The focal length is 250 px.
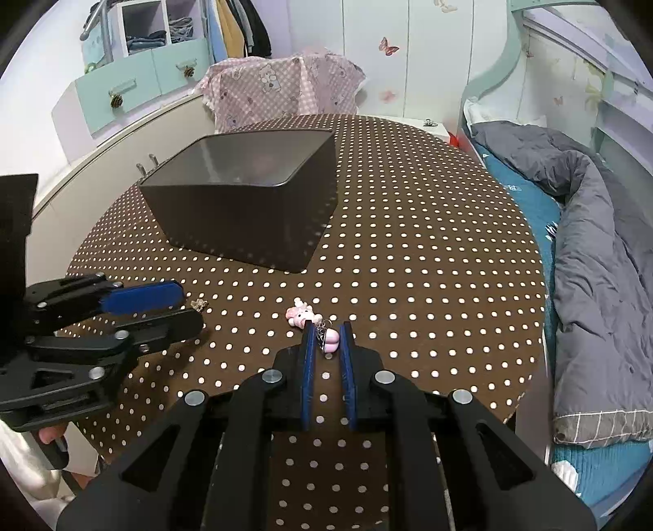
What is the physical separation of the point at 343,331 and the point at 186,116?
42.14 inches

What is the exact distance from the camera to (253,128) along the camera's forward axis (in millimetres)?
403

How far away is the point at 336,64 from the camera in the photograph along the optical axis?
948mm

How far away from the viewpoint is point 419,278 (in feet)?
0.519

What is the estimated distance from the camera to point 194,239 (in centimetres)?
17.9

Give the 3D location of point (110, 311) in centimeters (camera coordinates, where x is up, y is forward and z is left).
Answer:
(-2.8, 11.4, 13.5)

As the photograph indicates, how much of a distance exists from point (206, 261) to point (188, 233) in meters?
0.027

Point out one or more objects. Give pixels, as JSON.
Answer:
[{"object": "rumpled grey duvet", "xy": [600, 229]}, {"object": "pink charm", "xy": [304, 317]}]

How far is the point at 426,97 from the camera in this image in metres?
1.211

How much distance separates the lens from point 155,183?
154mm

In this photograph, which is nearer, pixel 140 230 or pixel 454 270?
pixel 454 270

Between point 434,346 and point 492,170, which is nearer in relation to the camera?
point 434,346

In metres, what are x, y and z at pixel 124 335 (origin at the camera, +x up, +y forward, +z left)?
(-0.031, 0.083, 0.089)

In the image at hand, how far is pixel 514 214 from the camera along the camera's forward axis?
199mm

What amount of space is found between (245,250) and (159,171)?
0.370 ft

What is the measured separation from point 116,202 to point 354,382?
42.8 centimetres

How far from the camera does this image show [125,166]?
0.582m

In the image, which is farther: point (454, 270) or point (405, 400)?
point (454, 270)
